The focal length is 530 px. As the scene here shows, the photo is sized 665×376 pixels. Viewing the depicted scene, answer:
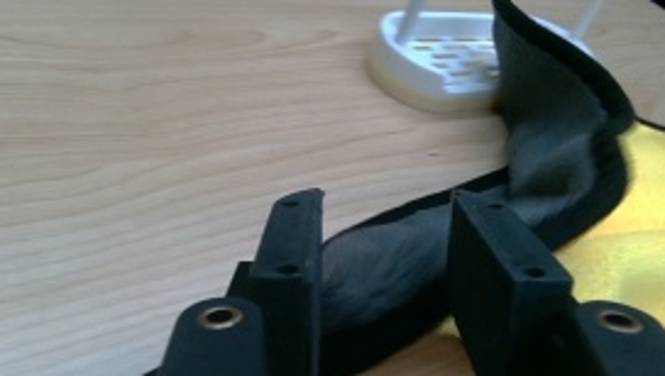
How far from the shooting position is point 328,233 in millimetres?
213

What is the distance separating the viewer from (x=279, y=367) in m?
0.078

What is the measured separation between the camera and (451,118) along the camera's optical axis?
0.302 metres

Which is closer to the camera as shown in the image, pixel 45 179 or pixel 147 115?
pixel 45 179

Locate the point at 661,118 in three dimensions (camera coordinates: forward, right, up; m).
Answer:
(0.380, 0.237, 0.050)

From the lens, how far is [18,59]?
0.774 feet

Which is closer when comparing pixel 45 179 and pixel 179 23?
pixel 45 179

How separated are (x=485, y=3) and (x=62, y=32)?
1.071 ft

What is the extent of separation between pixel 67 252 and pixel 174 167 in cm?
5.6

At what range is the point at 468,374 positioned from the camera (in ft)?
0.606

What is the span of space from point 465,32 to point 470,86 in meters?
0.068

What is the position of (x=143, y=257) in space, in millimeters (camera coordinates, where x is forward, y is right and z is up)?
(182, -66, -24)

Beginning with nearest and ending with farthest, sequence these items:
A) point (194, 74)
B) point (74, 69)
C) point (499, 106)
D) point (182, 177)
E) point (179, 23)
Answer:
1. point (182, 177)
2. point (74, 69)
3. point (194, 74)
4. point (179, 23)
5. point (499, 106)

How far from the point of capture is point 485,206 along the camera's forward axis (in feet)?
0.318

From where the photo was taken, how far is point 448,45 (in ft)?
1.112

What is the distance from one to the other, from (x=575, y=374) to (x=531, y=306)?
0.011 m

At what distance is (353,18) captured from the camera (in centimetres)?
35.6

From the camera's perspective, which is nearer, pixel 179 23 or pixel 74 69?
pixel 74 69

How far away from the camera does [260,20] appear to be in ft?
1.050

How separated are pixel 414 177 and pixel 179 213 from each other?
4.42 inches

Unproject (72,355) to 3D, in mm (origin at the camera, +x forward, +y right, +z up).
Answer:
(152, -76, -49)

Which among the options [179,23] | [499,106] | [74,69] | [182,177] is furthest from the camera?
[499,106]

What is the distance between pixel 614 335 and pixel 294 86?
234mm
